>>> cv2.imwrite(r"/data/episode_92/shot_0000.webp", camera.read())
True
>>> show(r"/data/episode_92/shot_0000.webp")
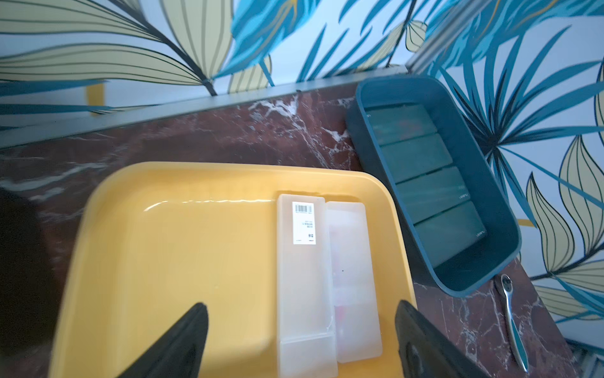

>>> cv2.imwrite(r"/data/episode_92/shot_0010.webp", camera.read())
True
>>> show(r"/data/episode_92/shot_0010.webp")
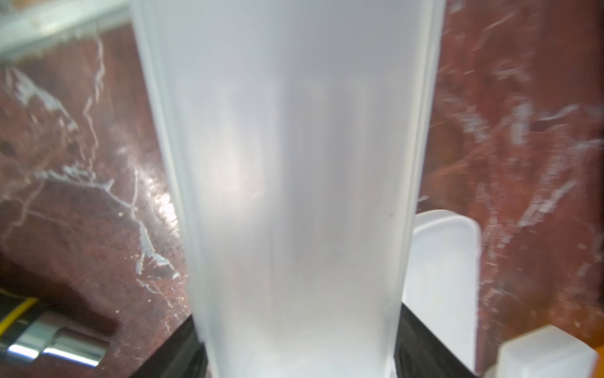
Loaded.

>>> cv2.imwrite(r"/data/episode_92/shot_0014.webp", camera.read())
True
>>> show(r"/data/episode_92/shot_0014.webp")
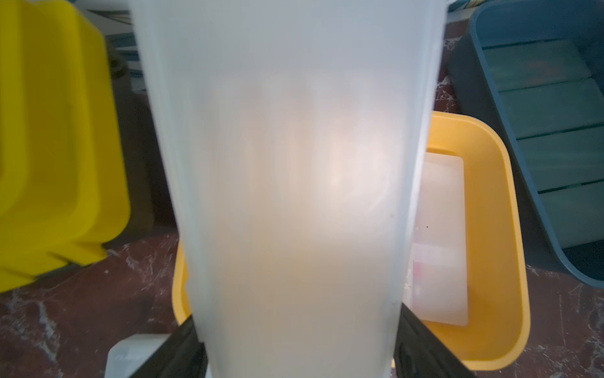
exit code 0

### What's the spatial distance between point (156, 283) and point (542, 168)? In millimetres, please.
529 millimeters.

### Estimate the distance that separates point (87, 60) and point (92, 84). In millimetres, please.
19 millimeters.

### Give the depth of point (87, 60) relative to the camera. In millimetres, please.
156 millimeters.

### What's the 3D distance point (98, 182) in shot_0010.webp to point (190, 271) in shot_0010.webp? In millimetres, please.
68 millimeters.

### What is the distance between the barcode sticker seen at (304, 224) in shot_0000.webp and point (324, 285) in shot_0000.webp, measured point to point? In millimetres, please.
79 millimeters.

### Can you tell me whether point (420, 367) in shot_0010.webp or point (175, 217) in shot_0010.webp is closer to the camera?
Point (420, 367) in shot_0010.webp.

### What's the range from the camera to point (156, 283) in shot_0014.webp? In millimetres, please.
266 millimeters.

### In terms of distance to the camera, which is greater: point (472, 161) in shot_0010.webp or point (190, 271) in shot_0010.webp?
Point (472, 161) in shot_0010.webp.

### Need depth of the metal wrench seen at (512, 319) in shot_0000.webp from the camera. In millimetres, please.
410 millimeters.

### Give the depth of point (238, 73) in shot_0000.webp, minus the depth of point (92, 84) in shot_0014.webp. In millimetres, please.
200 millimeters.

